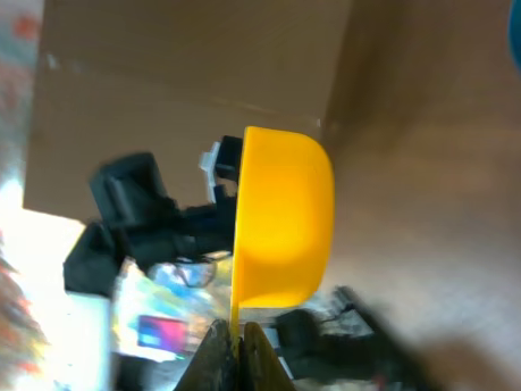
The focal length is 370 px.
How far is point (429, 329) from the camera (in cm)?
46.5
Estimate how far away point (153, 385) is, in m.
0.508
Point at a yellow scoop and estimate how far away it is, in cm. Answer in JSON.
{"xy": [285, 202], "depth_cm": 10.0}
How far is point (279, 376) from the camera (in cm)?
6.4
